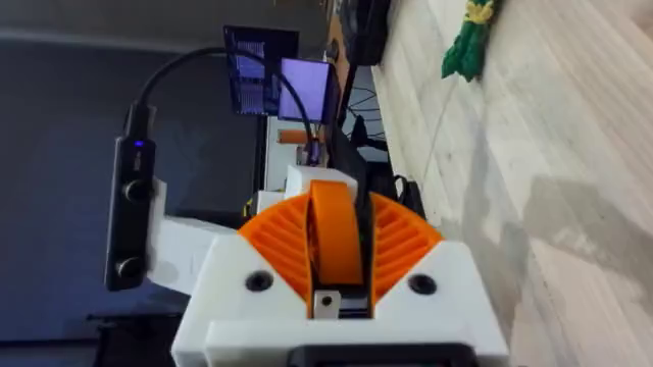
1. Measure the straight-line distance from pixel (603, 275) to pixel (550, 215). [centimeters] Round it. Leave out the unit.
5
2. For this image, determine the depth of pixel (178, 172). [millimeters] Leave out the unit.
2322
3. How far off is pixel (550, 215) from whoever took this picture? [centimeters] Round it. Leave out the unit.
26
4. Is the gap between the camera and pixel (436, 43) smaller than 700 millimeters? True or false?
True
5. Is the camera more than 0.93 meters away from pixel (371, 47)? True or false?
False
